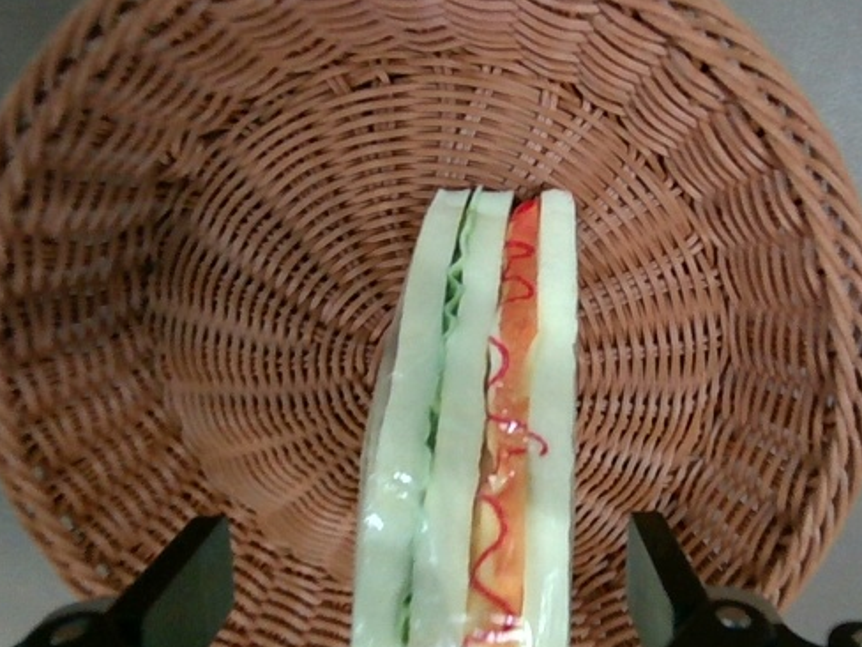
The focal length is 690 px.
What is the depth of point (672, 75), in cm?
19.5
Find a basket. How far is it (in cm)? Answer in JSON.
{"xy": [212, 167], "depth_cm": 24.0}
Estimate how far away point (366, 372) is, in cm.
25.8
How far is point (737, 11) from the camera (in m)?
0.227
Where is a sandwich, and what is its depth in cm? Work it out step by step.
Pixel: (463, 548)
Endpoints: (363, 450), (574, 456)
Apparent size = √((574 − 363)² + (456 − 450)²) = 211 px
True size ≈ 5.5 cm
Depth = focal length × true size ÷ apparent size = 690 × 5.5 ÷ 211 = 18.0 cm
